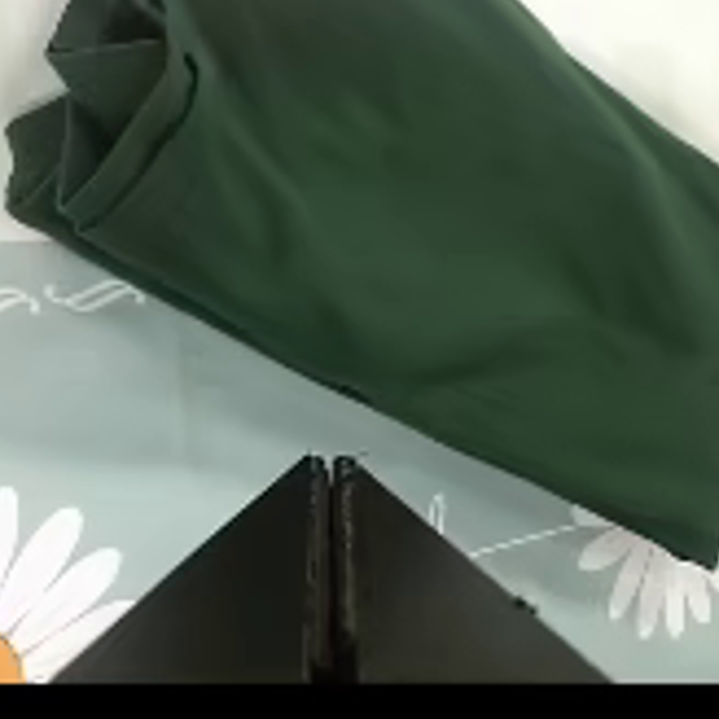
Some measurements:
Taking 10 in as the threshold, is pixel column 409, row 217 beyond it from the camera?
yes
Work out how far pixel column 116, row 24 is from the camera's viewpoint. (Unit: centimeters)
33.6 cm
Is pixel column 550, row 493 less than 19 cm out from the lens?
no
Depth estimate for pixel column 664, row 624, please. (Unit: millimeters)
477 mm
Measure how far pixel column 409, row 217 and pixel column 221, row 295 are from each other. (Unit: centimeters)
8.3 cm
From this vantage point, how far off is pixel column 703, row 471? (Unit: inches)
18.0 in
